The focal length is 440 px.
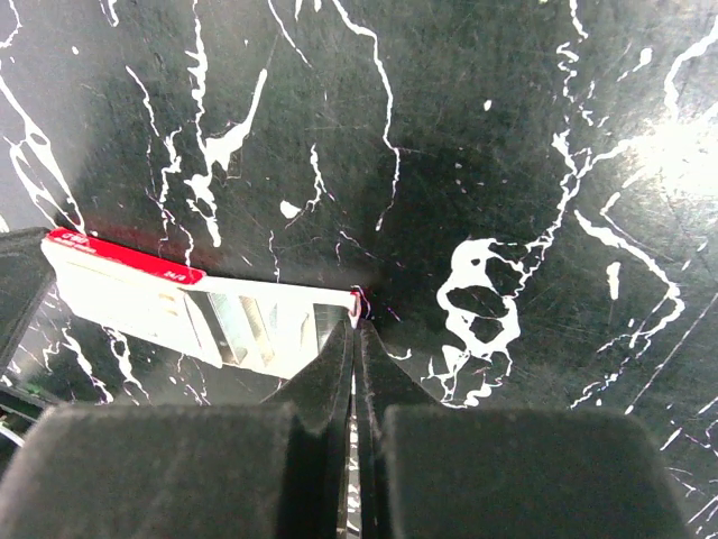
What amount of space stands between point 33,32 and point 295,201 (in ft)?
0.30

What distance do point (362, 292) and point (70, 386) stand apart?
23.0cm

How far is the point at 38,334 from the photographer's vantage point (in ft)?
0.79

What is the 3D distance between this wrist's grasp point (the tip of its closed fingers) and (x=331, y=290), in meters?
0.02

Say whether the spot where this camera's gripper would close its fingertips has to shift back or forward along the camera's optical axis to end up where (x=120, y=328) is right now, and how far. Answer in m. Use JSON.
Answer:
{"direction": "forward", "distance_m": 0.040}

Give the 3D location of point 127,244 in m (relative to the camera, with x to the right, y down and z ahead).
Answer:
(-0.090, -0.011, 0.169)

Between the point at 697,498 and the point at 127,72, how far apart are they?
222 mm

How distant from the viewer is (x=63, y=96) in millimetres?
138

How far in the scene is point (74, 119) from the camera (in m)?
0.14

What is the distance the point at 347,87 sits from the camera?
0.347 feet

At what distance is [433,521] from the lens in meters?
0.03

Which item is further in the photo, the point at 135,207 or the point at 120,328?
the point at 120,328

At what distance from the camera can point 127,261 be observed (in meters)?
0.16

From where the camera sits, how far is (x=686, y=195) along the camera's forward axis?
94mm

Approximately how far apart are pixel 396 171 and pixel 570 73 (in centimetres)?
4.4

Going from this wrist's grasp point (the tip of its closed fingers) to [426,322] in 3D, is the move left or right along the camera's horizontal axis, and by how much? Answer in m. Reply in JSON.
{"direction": "right", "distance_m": 0.023}

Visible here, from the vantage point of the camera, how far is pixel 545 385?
13.8 cm

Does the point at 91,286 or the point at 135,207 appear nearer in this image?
the point at 135,207

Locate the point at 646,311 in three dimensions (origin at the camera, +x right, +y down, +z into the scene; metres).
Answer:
(0.074, 0.010, 0.112)

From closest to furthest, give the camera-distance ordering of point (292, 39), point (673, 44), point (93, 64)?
point (673, 44) → point (292, 39) → point (93, 64)

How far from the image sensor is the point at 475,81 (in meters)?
0.10

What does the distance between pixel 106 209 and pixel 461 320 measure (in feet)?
0.44

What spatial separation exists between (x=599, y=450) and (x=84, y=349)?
26.2 cm

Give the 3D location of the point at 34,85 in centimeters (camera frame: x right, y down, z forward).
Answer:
(-10.4, -6.0, 13.9)

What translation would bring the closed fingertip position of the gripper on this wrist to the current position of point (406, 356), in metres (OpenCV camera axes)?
(0.018, 0.009, 0.003)

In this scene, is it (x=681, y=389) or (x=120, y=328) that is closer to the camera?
(x=681, y=389)

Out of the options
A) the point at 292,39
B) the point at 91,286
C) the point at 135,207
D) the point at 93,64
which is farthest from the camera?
the point at 91,286
